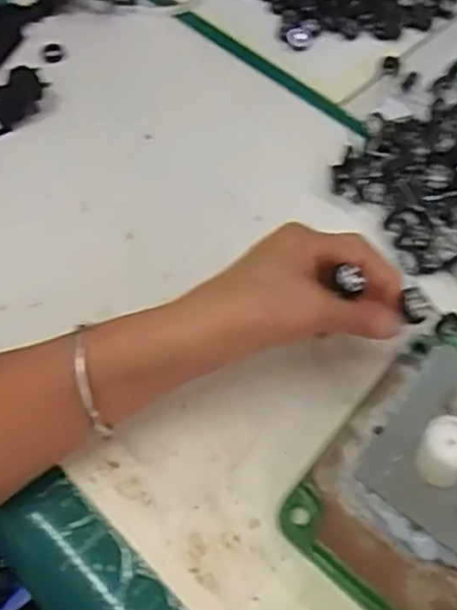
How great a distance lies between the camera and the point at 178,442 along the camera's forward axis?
399mm

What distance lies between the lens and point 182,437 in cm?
40.1

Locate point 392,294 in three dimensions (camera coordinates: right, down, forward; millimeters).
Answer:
(93, -6, 375)

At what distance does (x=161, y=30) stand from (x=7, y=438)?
1.295 ft

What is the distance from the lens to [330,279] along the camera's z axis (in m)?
0.36

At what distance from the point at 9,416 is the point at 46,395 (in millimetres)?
21

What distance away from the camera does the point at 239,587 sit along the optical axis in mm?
361

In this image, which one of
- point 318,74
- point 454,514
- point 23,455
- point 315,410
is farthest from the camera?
point 318,74

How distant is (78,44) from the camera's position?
58.1cm

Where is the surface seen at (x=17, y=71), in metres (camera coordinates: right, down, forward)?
(-0.173, -0.193, 0.549)

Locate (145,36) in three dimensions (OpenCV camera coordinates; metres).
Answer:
(-0.075, -0.241, 0.588)

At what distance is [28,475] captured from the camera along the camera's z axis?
0.37 m

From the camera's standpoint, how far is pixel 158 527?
0.37 m

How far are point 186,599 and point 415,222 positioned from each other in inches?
10.64

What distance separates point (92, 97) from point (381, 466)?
0.38 m

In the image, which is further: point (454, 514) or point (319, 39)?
point (319, 39)

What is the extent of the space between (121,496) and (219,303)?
0.12m

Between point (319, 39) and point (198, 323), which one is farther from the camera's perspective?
point (319, 39)

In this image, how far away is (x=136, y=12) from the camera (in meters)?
0.60

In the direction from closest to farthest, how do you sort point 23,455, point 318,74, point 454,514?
1. point 454,514
2. point 23,455
3. point 318,74

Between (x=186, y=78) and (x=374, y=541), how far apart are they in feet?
1.28

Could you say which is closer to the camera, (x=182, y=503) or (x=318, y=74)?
(x=182, y=503)

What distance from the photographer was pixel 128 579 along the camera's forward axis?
1.198 ft
